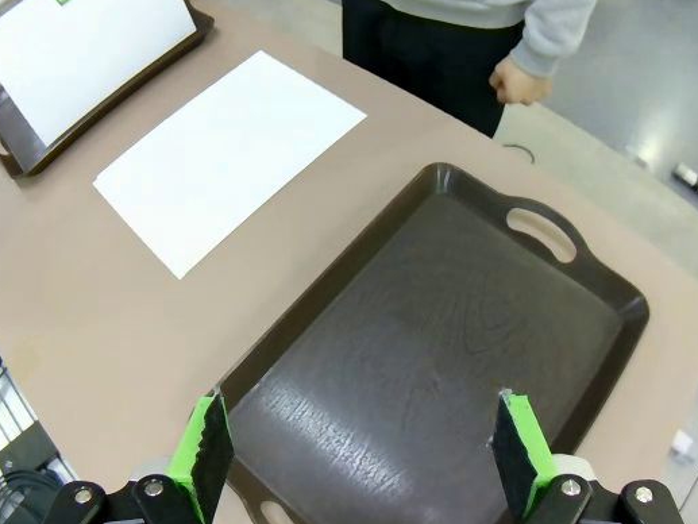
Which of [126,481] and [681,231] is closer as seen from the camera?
[126,481]

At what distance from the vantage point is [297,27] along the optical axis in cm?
208.8

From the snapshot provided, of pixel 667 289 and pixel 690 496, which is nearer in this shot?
pixel 667 289

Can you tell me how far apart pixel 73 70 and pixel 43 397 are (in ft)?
1.461

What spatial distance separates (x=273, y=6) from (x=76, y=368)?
87.79 inches

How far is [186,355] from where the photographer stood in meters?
0.469

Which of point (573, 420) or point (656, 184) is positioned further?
point (656, 184)

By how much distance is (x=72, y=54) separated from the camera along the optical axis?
22.47 inches

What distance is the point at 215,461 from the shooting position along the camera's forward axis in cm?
12.1

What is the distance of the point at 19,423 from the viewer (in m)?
0.576

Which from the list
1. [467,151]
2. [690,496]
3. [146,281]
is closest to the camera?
[146,281]

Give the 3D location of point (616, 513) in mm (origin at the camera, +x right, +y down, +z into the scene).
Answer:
(57, 55, 84)

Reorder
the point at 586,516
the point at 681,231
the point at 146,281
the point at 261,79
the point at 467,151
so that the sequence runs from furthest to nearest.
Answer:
the point at 681,231 → the point at 261,79 → the point at 467,151 → the point at 146,281 → the point at 586,516

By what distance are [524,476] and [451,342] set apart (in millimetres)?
357

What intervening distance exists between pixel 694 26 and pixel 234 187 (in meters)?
2.958

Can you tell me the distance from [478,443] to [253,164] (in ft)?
1.307

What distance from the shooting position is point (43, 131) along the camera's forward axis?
23.32 inches

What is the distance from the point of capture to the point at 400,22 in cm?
70.9

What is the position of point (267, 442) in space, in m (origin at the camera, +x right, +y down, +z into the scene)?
(-0.074, 0.164, 0.421)

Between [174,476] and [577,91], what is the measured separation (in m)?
2.151

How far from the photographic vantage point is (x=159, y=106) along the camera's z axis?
632 mm

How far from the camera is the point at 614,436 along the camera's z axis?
0.405 m

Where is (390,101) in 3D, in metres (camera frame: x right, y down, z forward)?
(0.053, -0.206, 0.605)
